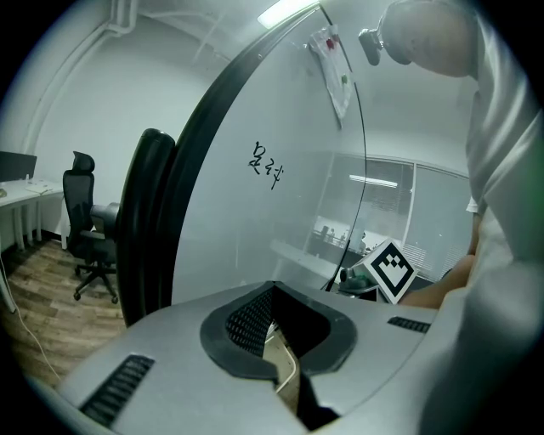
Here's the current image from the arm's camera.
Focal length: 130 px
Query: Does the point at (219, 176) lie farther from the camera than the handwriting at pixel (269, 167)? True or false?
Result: false
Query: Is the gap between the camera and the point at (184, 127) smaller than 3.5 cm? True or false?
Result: false
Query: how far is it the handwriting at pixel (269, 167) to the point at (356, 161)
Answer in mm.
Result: 549
